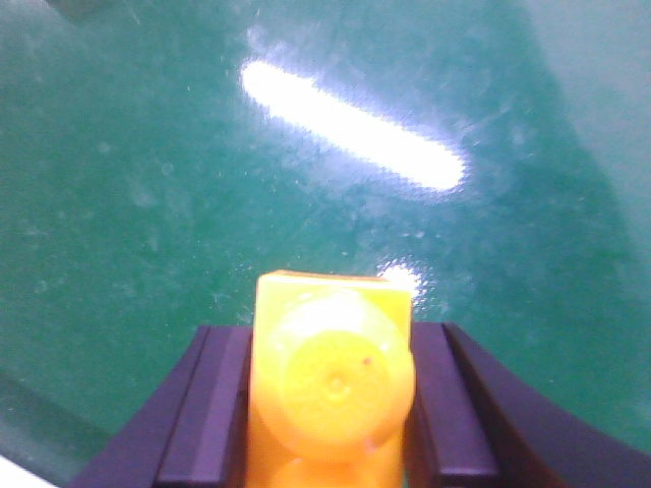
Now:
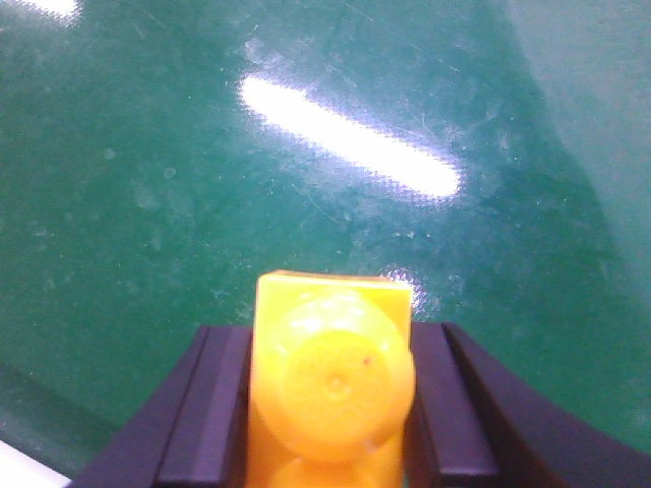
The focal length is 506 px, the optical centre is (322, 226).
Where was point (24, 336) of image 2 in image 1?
[16, 340]
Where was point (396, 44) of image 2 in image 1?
[406, 31]
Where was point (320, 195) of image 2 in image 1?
[325, 193]
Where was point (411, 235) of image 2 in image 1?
[420, 235]
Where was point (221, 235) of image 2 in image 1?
[221, 235]
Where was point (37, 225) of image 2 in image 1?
[28, 223]
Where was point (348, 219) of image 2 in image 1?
[354, 218]
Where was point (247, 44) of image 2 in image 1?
[249, 30]
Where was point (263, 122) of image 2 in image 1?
[266, 115]
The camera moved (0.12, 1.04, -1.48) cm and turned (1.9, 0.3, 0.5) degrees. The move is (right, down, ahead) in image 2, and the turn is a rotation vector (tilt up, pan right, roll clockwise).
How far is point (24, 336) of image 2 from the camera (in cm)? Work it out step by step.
Same point in image 1: (16, 340)
Lens distortion: small
Without the rotation = (16, 340) rotated by (-1.9, -0.3, -0.5) degrees = (11, 361)
Shift in y = 361 − 336 = 25 px
Pixels from centre = 361 − 226 = 135 px
Depth = (focal length × move down − pixels from centre × move ahead) / shift = (506 × 1.04 − 135 × (-1.48)) / 25 = (526.24 − (-199.8)) / 25 = 726.04 / 25 = 29.0 cm
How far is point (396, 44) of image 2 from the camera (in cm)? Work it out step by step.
Same point in image 1: (406, 31)
Lens distortion: small
Without the rotation = (406, 31) rotated by (-1.9, -0.3, -0.5) degrees = (401, 49)
Shift in x = 401 − 396 = 5 px, too small to triangulate
Depth by eye ≈ 40.3 cm
